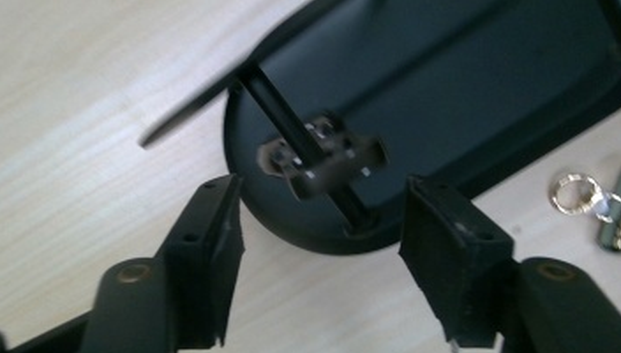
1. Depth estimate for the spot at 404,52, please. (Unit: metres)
0.250
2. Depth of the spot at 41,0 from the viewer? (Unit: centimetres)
22.8
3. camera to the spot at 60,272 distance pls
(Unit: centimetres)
26.0
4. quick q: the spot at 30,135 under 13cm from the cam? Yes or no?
No.
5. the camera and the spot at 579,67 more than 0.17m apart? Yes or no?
Yes.
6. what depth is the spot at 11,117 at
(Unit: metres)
0.239
